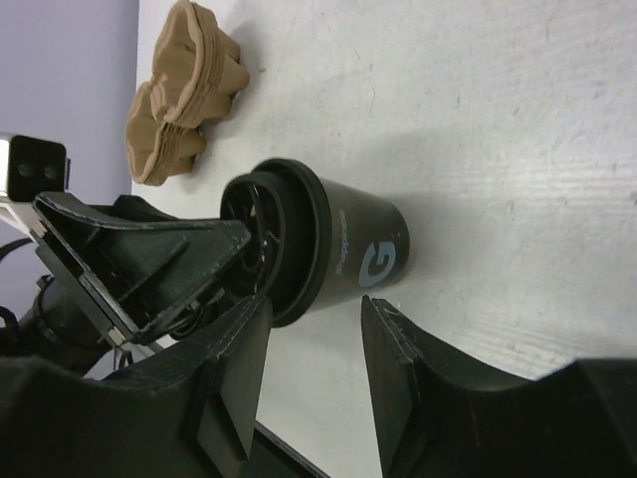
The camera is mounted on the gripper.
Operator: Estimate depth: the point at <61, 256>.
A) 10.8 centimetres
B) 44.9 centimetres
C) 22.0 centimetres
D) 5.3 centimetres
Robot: C
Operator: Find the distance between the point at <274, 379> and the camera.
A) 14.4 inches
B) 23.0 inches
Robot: A
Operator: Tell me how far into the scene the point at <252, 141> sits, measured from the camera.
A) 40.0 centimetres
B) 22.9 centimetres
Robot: A
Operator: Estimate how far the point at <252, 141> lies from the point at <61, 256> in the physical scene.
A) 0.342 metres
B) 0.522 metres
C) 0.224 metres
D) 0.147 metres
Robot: C
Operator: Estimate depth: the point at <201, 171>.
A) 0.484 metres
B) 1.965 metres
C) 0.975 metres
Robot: A
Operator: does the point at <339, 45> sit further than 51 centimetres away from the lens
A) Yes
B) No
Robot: B
